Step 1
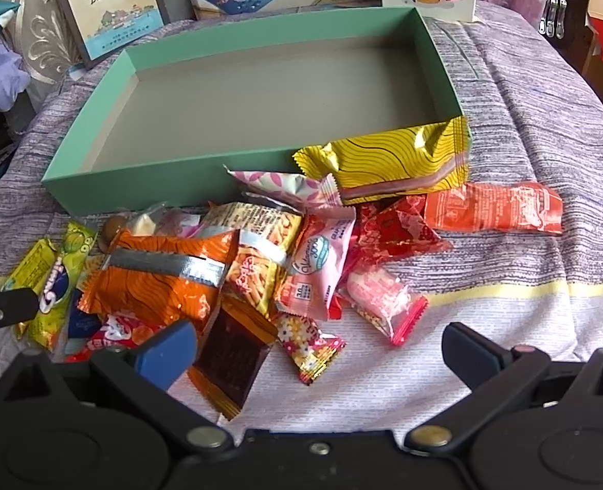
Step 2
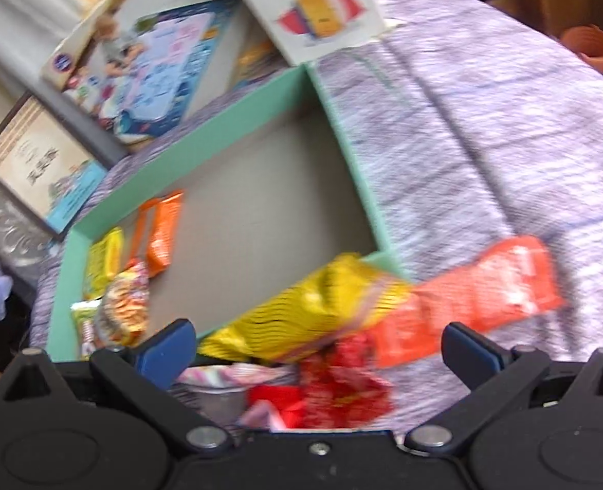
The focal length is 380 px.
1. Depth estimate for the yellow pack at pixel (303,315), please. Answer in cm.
19.7cm
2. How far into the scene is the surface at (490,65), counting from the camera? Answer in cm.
30.8cm
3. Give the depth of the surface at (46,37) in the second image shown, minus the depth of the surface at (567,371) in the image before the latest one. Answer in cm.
34.9cm
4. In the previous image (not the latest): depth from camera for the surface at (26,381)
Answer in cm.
6.8cm
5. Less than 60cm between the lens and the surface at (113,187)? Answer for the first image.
Yes
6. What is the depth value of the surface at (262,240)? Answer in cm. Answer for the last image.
32.9cm
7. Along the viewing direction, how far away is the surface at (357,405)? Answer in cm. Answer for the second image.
20.5cm
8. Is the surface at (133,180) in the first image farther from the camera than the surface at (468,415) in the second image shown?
Yes
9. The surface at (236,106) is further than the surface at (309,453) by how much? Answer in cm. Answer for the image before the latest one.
33.3cm
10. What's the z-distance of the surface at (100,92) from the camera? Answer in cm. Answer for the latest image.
48.2cm
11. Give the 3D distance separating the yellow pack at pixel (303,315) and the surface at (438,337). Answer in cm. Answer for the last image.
8.3cm
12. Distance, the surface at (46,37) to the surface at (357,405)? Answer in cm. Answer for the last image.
62.2cm
